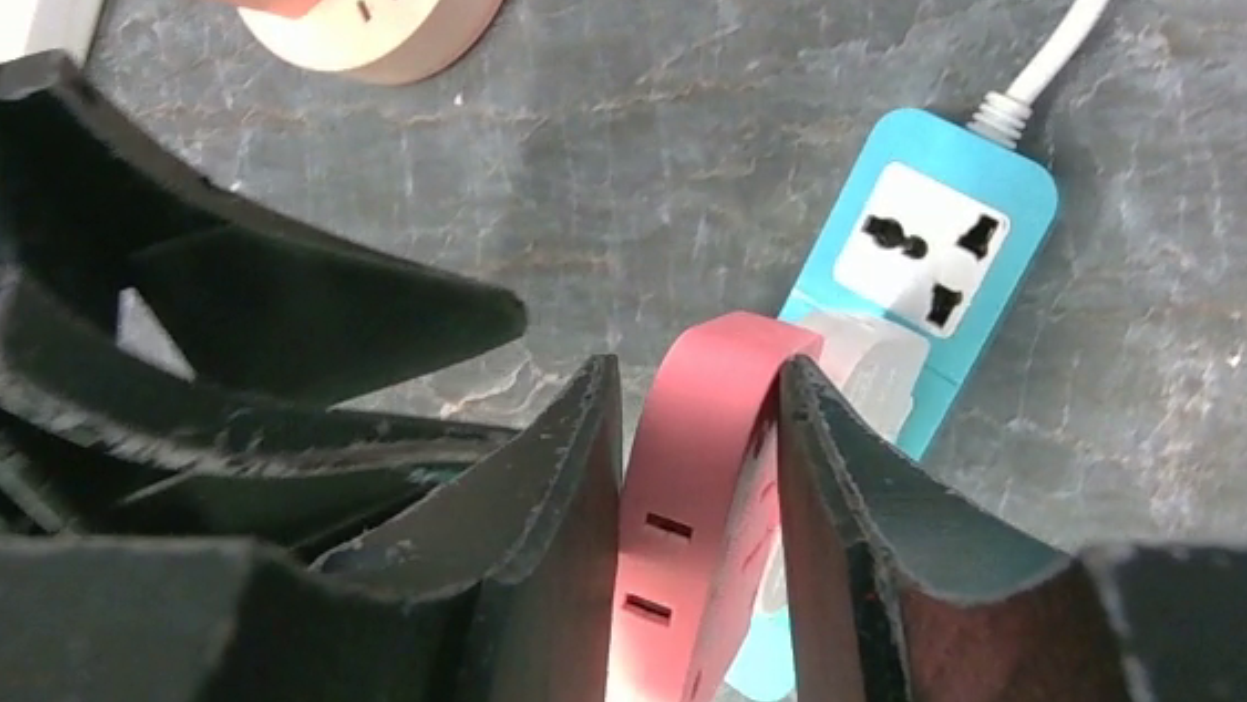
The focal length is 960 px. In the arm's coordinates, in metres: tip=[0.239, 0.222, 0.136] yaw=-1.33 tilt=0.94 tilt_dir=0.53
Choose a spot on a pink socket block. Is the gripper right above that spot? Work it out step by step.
Pink socket block: at (698, 508)
Where the gripper would land: (700, 374)
Error right in the image: about 0.005 m
Error up in the image: about -0.017 m
Image right, in the arm's axes = (cos(yaw), sin(yaw)) = (cos(-1.33), sin(-1.33)) = (0.238, -0.971)
Image up, in the arm's axes = (-sin(yaw), cos(yaw)) = (0.971, 0.238)
Move = error right * image right + error up * image up = 0.005 * (0.238, -0.971) + (-0.017) * (0.971, 0.238) = (-0.015, -0.009) m
Target = tip + move = (0.239, 0.222) + (-0.015, -0.009) = (0.224, 0.213) m
Distance to move = sqrt((-0.015)^2 + (-0.009)^2) = 0.017 m
Lined up (within 0.02 m)? 0.017 < 0.02, so yes
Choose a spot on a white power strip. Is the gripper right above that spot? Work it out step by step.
White power strip: at (14, 9)
Where the gripper would land: (700, 374)
Error right in the image: about -0.318 m
Error up in the image: about 0.111 m
Image right, in the arm's axes = (cos(yaw), sin(yaw)) = (cos(-1.33), sin(-1.33)) = (0.238, -0.971)
Image up, in the arm's axes = (-sin(yaw), cos(yaw)) = (0.971, 0.238)
Move = error right * image right + error up * image up = -0.318 * (0.238, -0.971) + 0.111 * (0.971, 0.238) = (0.032, 0.335) m
Target = tip + move = (0.239, 0.222) + (0.032, 0.335) = (0.271, 0.557) m
Distance to move = sqrt(0.032^2 + 0.335^2) = 0.337 m
Lined up (within 0.02 m)? 0.337 >= 0.02, so no
